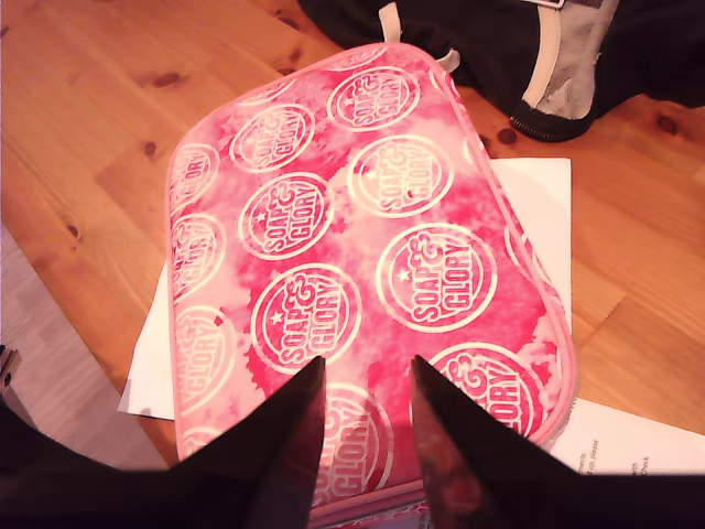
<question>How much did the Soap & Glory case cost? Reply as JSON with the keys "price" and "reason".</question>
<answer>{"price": null, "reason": "The photo doesn't show what the case cost, so I can't tell."}</answer>
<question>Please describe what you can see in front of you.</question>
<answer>A pink case with a repeating round Soap & Glory logo lies on top of white paper on a knotty wooden surface. A black fabric item with a grey and pale section is behind it at the upper right. The dark fingers of my gripper reach in from the bottom of the view.</answer>
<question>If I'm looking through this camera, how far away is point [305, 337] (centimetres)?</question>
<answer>about 23.4 centimeters</answer>
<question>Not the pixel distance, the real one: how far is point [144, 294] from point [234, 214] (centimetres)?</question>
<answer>about 16.0 centimeters</answer>
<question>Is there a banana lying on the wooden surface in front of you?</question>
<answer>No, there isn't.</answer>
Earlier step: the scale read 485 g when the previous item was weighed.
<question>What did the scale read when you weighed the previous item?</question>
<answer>The scale read 485 g.</answer>
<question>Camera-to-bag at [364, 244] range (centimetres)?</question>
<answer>about 24.8 centimeters</answer>
